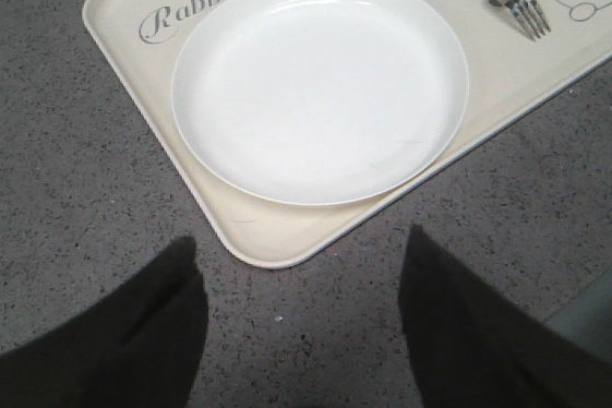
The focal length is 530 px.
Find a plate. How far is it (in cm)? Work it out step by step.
Position in the image: (322, 83)
Opposite edges: (172, 88), (467, 88)
Apparent size = 467 - 172 = 295 px
Real size ~ 18.3 cm
Distance from the camera = focal length * real size / apparent size = 530 * 18.3 / 295 = 32.9 cm
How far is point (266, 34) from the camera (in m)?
0.378
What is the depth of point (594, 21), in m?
0.368
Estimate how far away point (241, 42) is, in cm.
37.4
